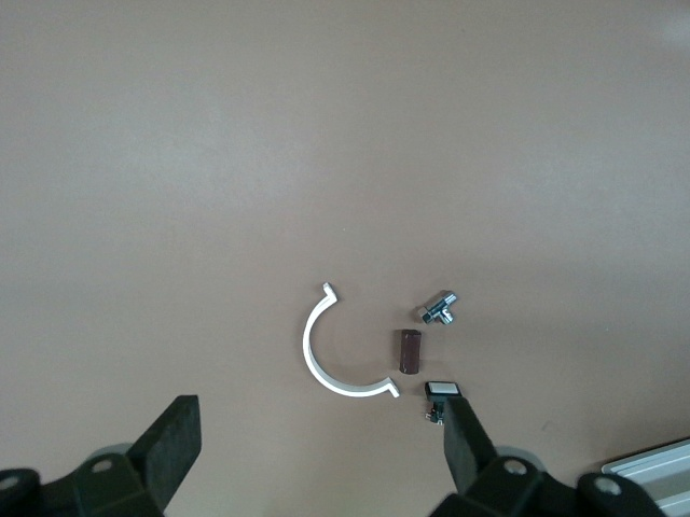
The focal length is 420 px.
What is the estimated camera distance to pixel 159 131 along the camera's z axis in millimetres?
587

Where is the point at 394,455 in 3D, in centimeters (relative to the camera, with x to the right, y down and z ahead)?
(7.2, 30.3, 65.7)

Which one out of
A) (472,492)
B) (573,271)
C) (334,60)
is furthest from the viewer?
(573,271)

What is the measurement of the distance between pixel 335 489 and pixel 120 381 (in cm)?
37.8

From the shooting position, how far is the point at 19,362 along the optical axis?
0.63 metres

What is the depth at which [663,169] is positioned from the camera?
597mm

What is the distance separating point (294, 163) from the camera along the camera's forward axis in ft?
1.95

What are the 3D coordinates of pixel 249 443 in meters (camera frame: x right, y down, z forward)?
(-0.155, 0.283, 0.653)

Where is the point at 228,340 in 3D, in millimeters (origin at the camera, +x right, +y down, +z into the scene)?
(-182, 118, 630)

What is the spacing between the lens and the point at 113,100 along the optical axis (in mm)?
581

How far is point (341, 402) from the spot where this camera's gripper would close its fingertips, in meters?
0.50

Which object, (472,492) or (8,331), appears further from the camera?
(8,331)

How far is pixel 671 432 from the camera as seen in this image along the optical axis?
0.66 meters

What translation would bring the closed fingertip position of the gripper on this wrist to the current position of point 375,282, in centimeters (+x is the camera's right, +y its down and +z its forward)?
(5.1, -3.3, 45.5)

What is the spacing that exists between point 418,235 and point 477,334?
0.577ft

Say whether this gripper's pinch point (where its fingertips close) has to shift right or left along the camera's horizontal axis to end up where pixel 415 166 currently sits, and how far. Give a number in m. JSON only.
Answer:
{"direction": "right", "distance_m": 0.106}

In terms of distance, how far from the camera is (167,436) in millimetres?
125

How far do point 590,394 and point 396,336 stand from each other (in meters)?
0.32

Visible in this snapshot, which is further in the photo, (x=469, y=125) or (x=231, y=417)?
(x=231, y=417)

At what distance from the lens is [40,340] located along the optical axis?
2.065 feet

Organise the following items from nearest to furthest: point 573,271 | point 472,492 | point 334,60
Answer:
point 472,492
point 334,60
point 573,271

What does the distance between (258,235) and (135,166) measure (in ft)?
0.66

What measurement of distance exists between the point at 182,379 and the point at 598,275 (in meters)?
0.65

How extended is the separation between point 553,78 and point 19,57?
74.0cm

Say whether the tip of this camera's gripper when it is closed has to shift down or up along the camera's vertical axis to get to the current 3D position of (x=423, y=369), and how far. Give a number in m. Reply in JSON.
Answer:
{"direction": "down", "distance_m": 0.101}

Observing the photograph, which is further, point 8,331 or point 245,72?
point 8,331

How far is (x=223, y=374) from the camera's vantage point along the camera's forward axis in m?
0.64
